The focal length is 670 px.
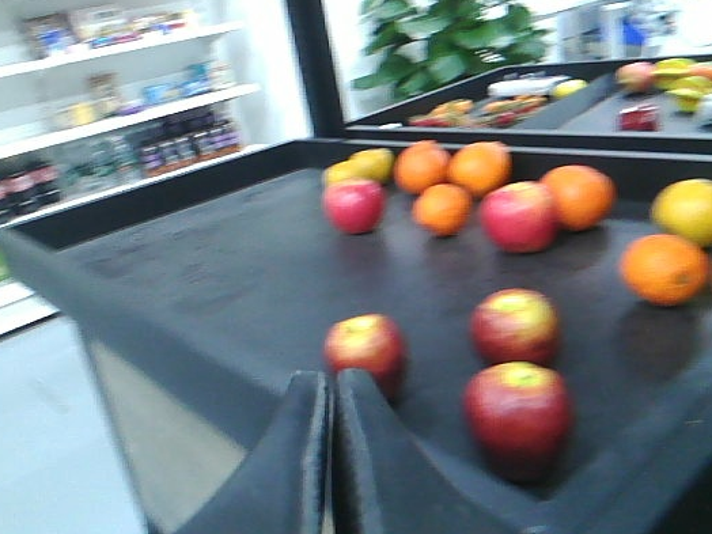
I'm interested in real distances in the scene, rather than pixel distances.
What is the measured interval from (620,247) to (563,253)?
69 millimetres

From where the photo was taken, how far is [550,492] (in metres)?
0.49

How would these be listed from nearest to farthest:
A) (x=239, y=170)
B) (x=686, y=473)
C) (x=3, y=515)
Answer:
(x=686, y=473) < (x=239, y=170) < (x=3, y=515)

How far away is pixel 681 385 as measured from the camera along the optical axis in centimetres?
48.0

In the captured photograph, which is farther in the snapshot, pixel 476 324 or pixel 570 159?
pixel 570 159

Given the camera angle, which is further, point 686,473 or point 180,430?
point 180,430

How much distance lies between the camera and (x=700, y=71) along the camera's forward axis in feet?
5.04

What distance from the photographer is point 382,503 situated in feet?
0.25

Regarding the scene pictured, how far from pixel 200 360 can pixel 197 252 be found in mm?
511

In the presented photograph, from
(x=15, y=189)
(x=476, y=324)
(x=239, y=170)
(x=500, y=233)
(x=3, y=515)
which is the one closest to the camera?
(x=476, y=324)

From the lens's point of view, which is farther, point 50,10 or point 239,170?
point 50,10

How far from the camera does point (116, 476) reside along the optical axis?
5.626ft

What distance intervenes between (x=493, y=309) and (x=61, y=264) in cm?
66.3

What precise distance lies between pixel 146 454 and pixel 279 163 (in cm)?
71.5

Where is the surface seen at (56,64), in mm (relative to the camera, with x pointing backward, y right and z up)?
(-2693, -1221, 827)

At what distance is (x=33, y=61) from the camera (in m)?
2.69

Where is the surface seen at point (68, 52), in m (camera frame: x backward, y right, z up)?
(-2.798, -1.217, 0.911)

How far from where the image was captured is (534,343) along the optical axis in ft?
1.94

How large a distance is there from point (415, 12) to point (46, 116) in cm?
170.2

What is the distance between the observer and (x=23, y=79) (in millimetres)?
2880

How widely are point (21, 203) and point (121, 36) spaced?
2.860 ft

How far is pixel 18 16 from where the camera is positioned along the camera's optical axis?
9.222 feet

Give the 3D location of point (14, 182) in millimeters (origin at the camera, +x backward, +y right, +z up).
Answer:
(-2745, -1419, 350)
